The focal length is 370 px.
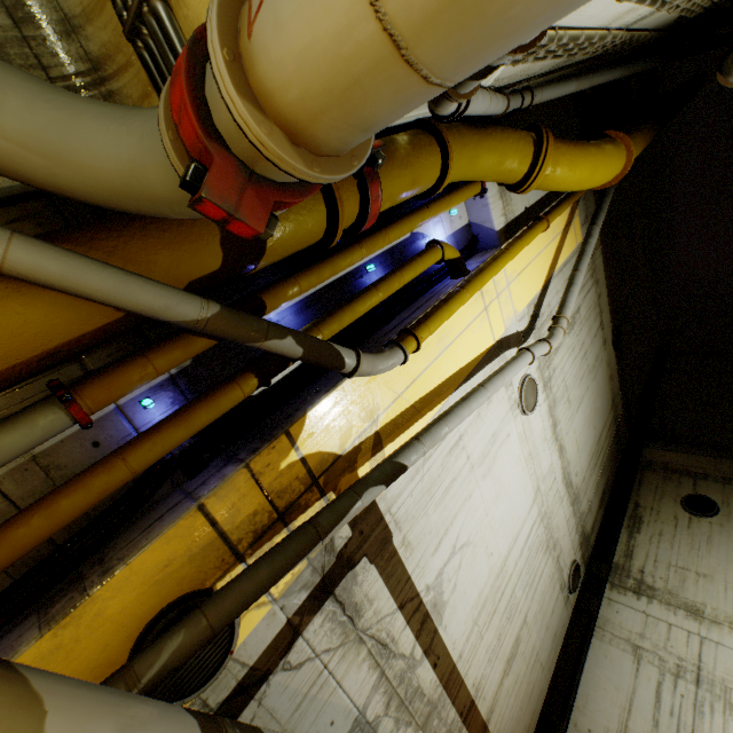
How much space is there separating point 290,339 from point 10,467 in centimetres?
209

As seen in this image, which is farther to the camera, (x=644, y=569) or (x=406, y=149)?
(x=644, y=569)

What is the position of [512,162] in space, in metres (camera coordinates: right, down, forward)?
(2.21, -3.09, 5.54)

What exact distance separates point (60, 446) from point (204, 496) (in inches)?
42.6

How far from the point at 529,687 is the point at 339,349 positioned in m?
8.84

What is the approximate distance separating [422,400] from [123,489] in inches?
134

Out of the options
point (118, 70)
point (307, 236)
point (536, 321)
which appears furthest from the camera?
point (536, 321)

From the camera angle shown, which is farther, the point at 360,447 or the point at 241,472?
the point at 360,447

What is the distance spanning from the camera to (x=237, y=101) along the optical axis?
3.58ft

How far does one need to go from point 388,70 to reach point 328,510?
3209mm

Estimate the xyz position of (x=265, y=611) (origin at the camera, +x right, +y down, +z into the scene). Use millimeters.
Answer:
(-932, 2248, 3369)

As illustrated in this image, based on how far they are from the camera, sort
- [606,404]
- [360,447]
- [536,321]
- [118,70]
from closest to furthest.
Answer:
[118,70] → [360,447] → [536,321] → [606,404]

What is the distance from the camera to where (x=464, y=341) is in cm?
565

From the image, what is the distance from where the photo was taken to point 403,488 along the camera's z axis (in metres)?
4.71

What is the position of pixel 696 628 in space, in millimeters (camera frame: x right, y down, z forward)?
(7621, 6036, 8453)

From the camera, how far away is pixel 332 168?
134 centimetres

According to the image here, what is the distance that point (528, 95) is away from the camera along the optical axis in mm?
5832

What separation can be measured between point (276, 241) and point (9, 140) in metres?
1.73

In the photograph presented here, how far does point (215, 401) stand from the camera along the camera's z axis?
306cm

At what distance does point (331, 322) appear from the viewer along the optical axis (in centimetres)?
390

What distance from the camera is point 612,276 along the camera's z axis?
1164 cm

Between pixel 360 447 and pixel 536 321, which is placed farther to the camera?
pixel 536 321

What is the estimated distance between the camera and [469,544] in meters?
5.85
